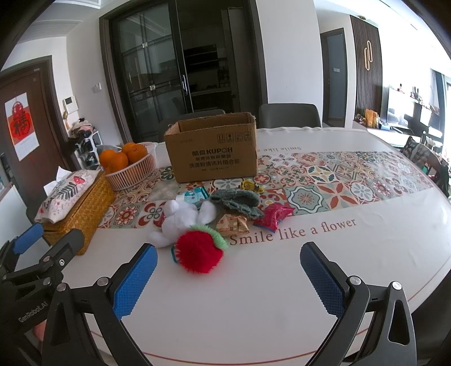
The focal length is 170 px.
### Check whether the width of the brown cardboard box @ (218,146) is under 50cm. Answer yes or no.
Yes.

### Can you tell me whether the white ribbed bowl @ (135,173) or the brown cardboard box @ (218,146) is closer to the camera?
That would be the brown cardboard box.

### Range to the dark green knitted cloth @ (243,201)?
The depth is 0.323m.

